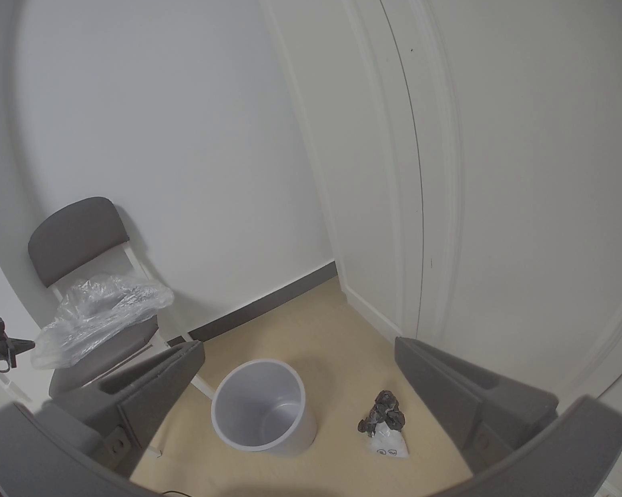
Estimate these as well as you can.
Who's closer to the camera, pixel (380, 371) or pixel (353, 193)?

pixel (353, 193)

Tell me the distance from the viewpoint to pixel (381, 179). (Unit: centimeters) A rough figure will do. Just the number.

39

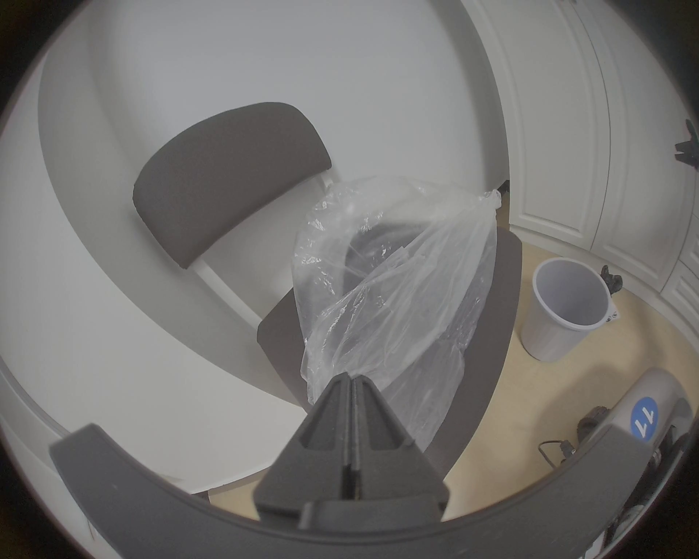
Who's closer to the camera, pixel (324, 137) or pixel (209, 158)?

pixel (209, 158)

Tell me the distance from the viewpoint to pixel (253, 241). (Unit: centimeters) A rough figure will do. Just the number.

43

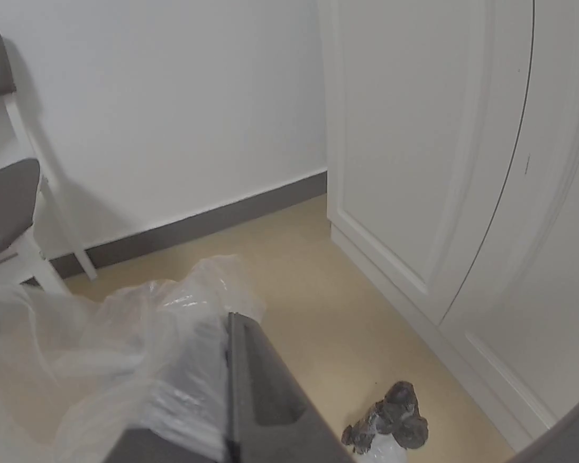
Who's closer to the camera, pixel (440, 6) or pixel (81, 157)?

pixel (440, 6)

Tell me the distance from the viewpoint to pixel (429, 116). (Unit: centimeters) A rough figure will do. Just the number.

37

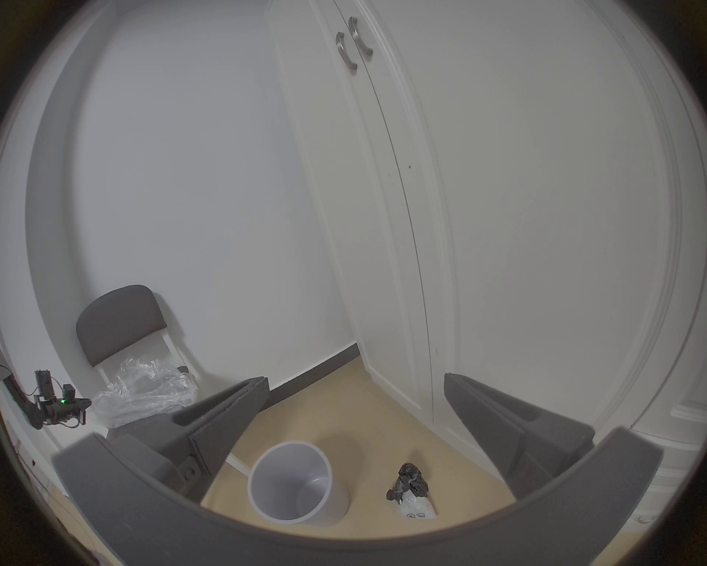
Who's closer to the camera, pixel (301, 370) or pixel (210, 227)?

pixel (210, 227)

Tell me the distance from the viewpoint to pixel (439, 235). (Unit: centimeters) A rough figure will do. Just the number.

27

